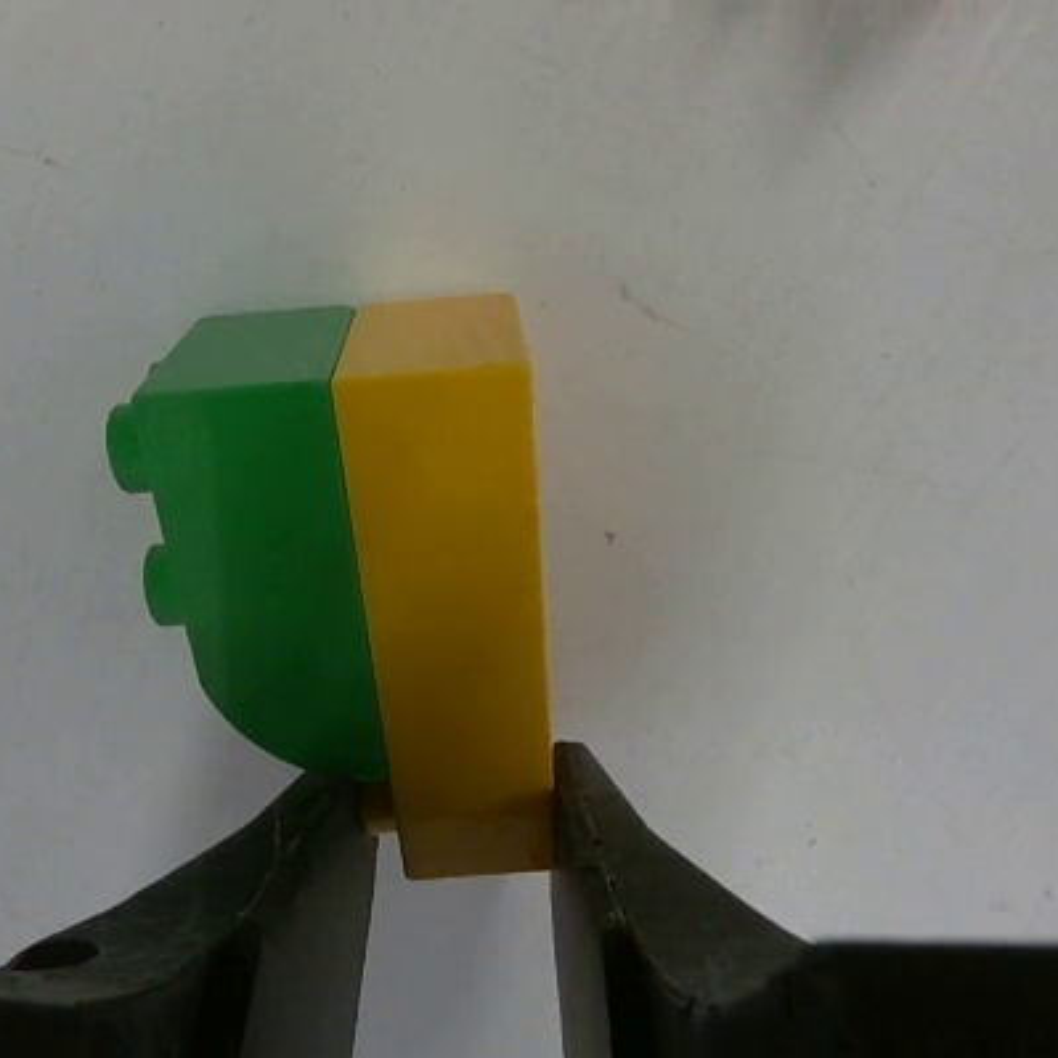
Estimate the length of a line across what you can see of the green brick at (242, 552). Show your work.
Real size ≈ 5.0 cm
Edge pixels: (224, 315), (257, 743)
Size in the image = sqrt((257 - 224)^2 + (743 - 315)^2) = 429 px
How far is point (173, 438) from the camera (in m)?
0.10
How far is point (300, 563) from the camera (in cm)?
11.1
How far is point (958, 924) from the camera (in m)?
0.18
